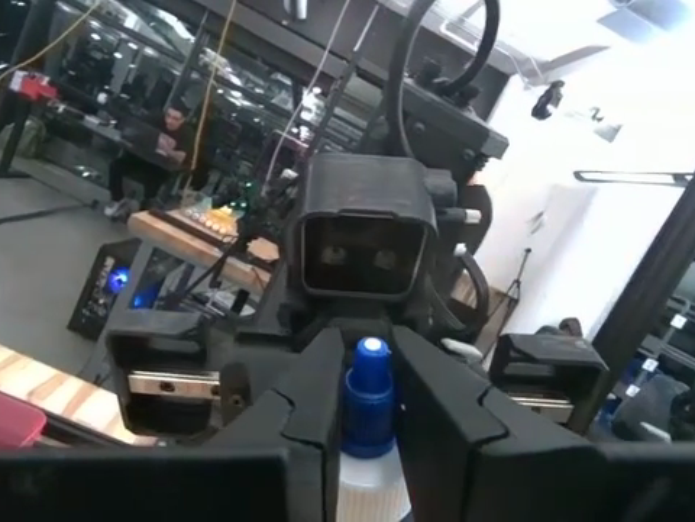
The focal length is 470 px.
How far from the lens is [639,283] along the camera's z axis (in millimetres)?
534

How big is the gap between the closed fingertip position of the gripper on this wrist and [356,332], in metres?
0.061

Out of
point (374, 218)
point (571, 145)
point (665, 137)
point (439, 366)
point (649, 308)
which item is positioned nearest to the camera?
point (439, 366)

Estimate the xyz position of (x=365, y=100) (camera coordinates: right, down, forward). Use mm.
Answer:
(157, -1456, 4290)

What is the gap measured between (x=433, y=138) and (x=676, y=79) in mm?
3819

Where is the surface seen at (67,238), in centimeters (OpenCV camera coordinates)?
(-215.1, -17.2, 347.8)

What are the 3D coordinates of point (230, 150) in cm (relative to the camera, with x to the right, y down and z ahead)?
(-105.7, -99.8, 418.8)

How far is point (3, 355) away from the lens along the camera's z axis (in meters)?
0.643

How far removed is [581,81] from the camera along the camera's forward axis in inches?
160.68

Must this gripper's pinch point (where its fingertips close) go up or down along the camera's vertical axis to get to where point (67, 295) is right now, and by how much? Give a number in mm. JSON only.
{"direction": "down", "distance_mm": 184}

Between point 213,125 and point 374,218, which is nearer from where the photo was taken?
point 374,218

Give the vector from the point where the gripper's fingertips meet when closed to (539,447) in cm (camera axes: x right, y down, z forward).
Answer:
(1.8, 0.3, -5.2)

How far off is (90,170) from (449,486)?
506.8 cm

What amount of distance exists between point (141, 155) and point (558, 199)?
147.66 inches

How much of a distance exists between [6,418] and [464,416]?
23.49 inches

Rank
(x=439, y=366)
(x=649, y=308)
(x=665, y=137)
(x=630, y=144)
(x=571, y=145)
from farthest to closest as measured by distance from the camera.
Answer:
1. (x=571, y=145)
2. (x=630, y=144)
3. (x=665, y=137)
4. (x=649, y=308)
5. (x=439, y=366)

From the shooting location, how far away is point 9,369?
0.624m

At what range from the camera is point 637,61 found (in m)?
3.542

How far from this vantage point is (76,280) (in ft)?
9.599

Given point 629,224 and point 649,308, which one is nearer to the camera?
point 649,308

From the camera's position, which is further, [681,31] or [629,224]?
[629,224]

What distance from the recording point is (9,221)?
3.272m

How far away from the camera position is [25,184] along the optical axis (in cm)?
417.0

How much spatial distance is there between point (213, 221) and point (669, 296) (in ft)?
6.169

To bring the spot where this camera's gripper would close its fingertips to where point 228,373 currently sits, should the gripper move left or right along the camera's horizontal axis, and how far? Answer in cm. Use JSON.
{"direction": "left", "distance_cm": 4.6}

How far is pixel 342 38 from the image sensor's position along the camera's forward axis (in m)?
4.281

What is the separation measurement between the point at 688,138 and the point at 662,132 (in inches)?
8.59
